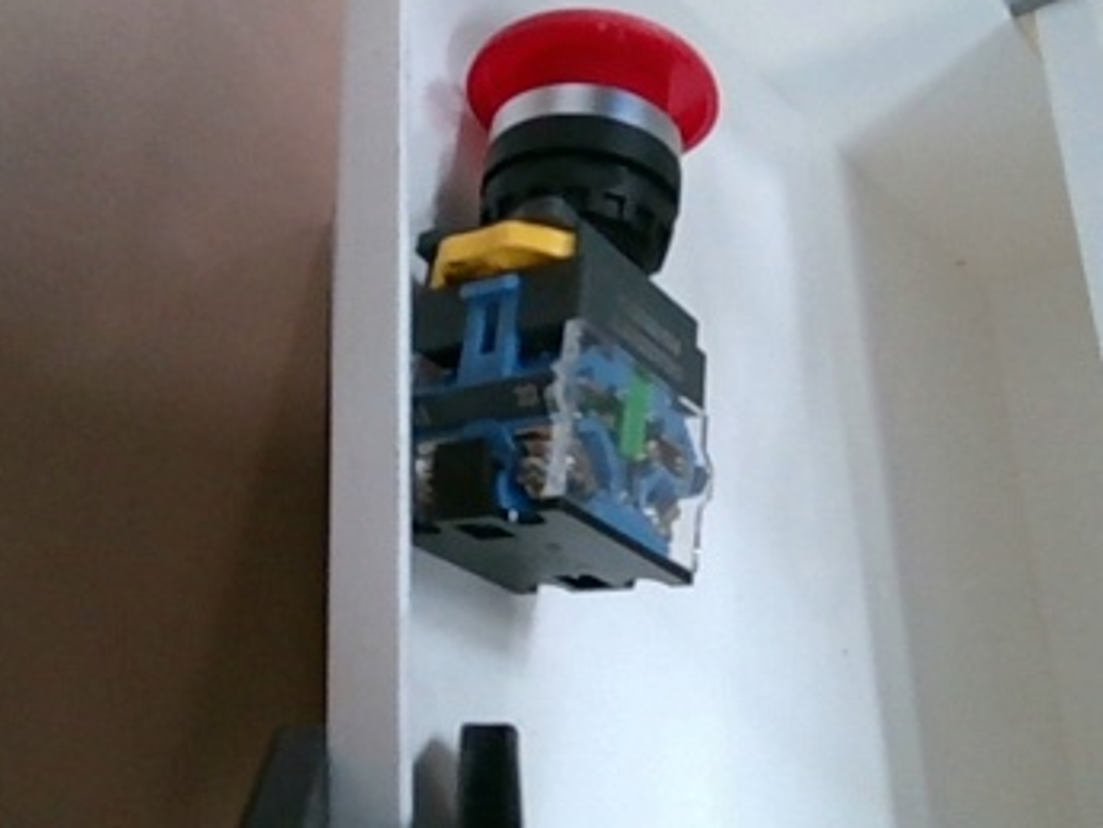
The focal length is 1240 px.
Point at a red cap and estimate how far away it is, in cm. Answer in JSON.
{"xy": [602, 46], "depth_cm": 20.9}
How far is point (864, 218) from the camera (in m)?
0.326
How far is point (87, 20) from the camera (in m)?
0.329
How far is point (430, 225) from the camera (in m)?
0.206
